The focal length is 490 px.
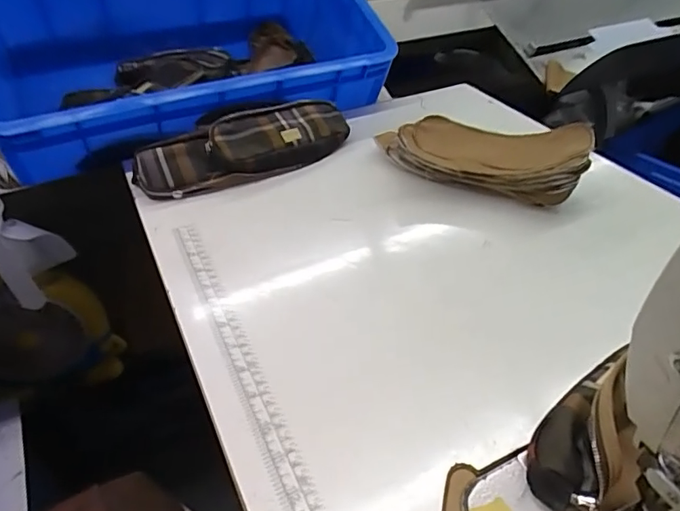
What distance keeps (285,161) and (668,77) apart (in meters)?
0.978

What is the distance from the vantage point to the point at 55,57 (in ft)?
2.530

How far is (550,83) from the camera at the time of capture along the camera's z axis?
3.222ft

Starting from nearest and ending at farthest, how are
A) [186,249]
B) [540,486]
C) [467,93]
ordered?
1. [540,486]
2. [186,249]
3. [467,93]

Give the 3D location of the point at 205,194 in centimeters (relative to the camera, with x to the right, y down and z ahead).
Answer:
(-15.0, -6.8, 54.9)

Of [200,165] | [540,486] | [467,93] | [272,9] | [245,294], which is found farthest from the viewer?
[272,9]

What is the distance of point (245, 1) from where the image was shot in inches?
35.67

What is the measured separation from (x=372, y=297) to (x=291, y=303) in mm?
111

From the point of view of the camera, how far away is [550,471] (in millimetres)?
296

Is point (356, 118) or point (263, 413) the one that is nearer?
point (263, 413)

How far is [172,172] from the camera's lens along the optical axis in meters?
0.546

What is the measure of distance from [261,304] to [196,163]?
0.213 m

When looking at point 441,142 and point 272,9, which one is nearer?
point 441,142

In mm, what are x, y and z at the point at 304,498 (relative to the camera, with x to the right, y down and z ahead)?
(-22, 149, 302)

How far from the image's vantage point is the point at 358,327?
659mm

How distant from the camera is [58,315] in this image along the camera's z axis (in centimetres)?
83.3

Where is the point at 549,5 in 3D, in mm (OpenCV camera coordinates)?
(548, -655, 1293)

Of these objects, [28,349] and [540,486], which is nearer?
[540,486]

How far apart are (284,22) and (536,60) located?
535 mm

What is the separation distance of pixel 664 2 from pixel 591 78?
73.4cm

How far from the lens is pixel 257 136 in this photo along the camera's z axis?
565 millimetres

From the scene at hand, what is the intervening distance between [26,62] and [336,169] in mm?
545

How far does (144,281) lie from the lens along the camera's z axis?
0.875 meters
